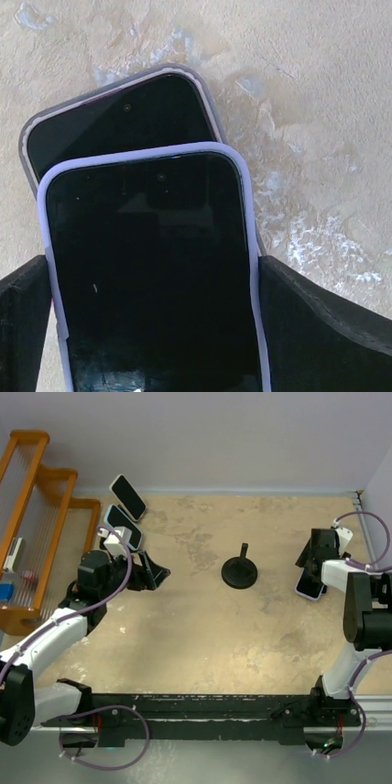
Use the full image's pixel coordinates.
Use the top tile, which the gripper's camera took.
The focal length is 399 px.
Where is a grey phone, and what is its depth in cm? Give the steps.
Position in the image: (121, 121)
Opposite edges: (19, 153), (210, 97)
Size in pixels = √((210 - 19)² + (153 - 97)²) = 199 px
Physical size ≈ 7.9 cm
Distance = focal length × physical size / size in pixels = 399 × 7.9 / 199 = 15.8 cm
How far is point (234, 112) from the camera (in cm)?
16.1
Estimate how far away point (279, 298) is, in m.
0.10
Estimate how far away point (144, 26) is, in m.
0.16
